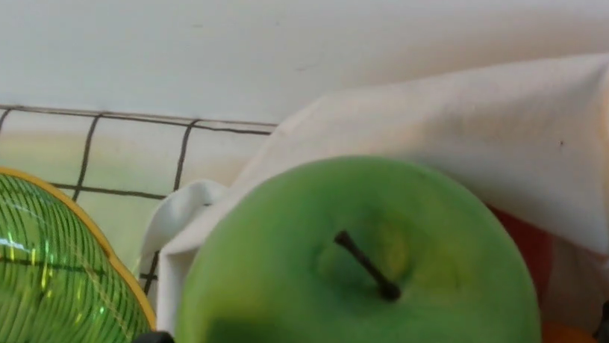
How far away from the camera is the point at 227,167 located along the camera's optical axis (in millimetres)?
328

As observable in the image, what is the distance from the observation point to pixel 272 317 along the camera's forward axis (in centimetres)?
12.1

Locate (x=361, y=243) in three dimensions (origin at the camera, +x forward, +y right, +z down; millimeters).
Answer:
(127, 11, 14)

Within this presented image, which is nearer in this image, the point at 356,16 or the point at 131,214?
the point at 356,16

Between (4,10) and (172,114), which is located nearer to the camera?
(4,10)

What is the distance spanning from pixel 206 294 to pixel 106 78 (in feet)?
0.703

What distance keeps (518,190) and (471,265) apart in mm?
67

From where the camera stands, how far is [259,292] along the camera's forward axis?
0.403 ft

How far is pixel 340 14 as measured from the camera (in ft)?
0.803

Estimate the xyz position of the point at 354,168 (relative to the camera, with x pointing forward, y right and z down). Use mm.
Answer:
(137, 10, -1)

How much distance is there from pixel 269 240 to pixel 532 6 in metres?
0.144

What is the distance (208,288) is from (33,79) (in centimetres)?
23.9

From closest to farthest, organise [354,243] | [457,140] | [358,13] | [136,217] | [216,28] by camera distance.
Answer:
1. [354,243]
2. [457,140]
3. [358,13]
4. [216,28]
5. [136,217]

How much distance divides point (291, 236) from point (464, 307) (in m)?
0.035

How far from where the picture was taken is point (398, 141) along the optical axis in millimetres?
186

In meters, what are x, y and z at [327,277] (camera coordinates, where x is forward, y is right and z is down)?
(0.124, 0.004, 0.020)

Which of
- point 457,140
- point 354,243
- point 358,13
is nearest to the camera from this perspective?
point 354,243

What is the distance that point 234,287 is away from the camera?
0.125 m

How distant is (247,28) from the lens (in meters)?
0.263

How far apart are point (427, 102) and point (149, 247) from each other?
16.9 centimetres

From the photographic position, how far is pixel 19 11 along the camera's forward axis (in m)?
0.280

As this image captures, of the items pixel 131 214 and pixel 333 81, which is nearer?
pixel 333 81

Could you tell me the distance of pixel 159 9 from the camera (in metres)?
0.261
